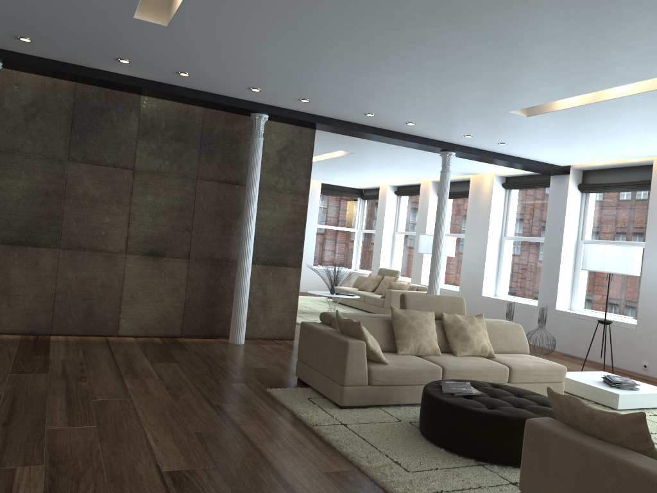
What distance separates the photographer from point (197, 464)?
3.34m

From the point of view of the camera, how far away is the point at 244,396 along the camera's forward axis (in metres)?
4.85

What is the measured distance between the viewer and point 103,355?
5.79m

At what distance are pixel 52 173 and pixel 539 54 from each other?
5.20 m

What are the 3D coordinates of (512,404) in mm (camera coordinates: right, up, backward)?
(1332, -1137, -4107)

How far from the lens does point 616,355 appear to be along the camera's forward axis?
325 inches

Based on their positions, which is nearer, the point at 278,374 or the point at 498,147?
the point at 278,374

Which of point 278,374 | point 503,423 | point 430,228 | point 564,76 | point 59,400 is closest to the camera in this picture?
point 503,423

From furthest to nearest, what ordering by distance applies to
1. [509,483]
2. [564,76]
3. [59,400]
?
[564,76] > [59,400] > [509,483]

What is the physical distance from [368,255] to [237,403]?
36.8 ft

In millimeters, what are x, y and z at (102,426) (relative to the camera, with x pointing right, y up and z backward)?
(-1505, -1201, -3798)

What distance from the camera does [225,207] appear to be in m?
7.29

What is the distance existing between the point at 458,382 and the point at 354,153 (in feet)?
20.5

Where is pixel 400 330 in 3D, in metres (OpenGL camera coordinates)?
(0.69, -0.81, -5.44)

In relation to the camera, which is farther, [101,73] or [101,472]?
[101,73]

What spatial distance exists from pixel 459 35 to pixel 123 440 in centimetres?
364

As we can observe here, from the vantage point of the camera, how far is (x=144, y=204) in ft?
22.5

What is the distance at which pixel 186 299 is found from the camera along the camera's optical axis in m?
7.13

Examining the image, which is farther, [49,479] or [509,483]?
[509,483]

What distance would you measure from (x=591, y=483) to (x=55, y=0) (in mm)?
4728

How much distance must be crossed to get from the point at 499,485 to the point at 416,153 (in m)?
6.66

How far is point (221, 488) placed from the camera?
3061 millimetres

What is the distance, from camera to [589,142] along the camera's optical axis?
731cm
